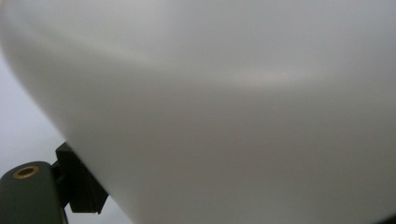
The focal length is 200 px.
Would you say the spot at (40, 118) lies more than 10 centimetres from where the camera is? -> Yep
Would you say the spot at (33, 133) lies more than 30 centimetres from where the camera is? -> Nope
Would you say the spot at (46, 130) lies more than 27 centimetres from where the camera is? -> Nope
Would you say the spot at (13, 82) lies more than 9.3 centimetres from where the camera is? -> Yep
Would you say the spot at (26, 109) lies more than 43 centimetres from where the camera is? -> Nope
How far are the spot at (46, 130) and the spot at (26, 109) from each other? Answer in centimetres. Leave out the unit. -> 3.1
